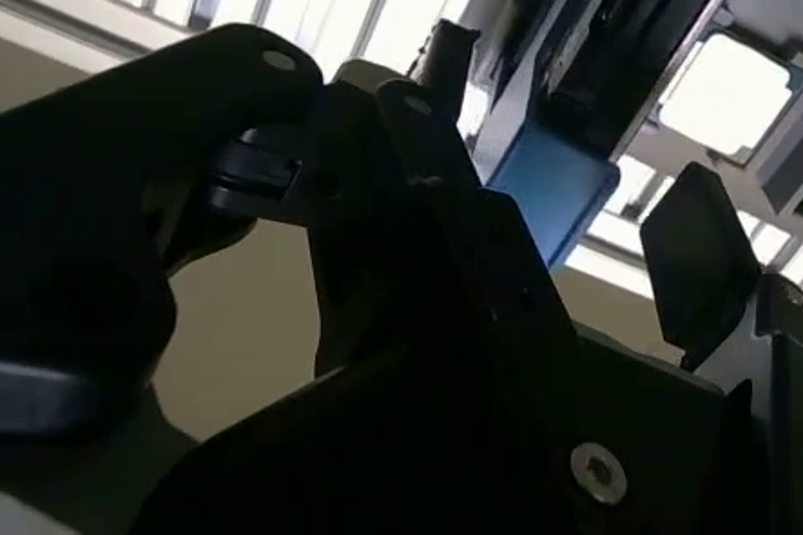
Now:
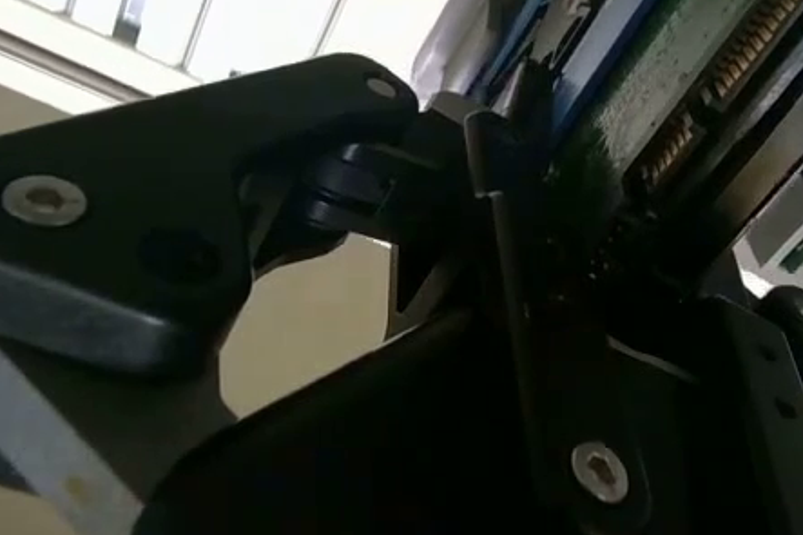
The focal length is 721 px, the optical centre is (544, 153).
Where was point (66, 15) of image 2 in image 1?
[146, 19]
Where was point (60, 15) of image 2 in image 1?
[141, 19]
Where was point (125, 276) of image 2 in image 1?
on the gripper
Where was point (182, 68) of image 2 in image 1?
hidden
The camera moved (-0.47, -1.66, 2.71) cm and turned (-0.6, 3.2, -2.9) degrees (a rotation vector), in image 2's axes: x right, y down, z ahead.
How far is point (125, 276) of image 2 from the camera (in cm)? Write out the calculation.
Match in image 1: it moves with the camera, so can't triangulate
Depth by eye ≈ 6.5 cm
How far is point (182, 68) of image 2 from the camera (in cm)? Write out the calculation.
Match in image 1: hidden, so can't triangulate
Depth by eye ≈ 25.9 cm
